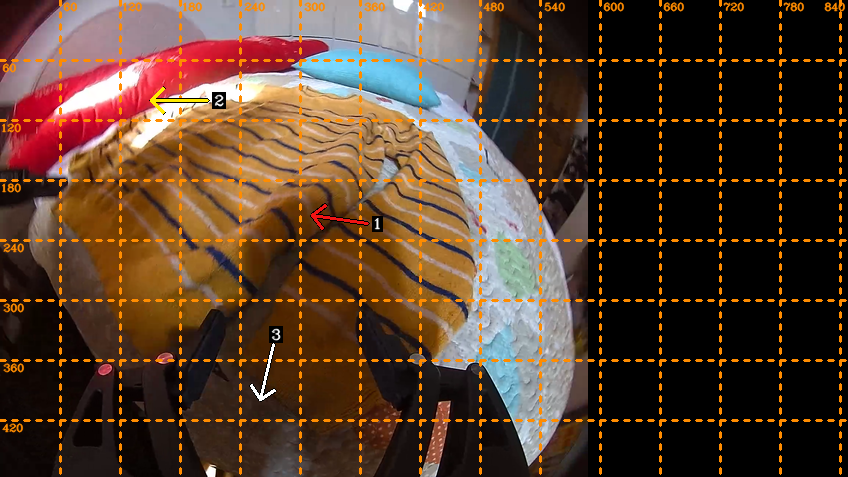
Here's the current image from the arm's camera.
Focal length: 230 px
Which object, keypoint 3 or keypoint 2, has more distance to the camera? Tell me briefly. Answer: Looks like keypoint 2.
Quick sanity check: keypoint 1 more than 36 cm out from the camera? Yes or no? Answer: no
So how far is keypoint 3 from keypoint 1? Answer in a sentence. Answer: I'd say 12.4 cm.
